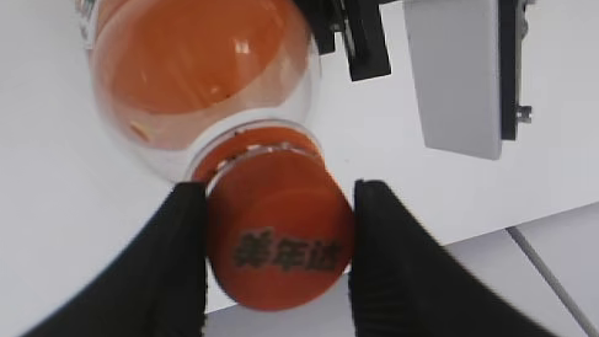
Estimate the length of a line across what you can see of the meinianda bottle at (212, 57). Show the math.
Real size: about 5.7 cm
Edges: (112, 128), (292, 2)
Size in the image = sqrt((292 - 112)^2 + (128 - 2)^2) = 220 px
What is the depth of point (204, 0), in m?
0.145
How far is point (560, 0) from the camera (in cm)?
43.0
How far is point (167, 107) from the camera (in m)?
0.139
